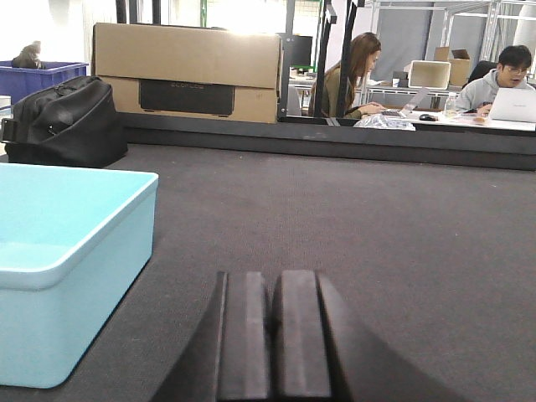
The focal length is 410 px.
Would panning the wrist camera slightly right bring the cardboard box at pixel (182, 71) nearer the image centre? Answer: no
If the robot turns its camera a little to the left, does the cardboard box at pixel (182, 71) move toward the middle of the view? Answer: yes
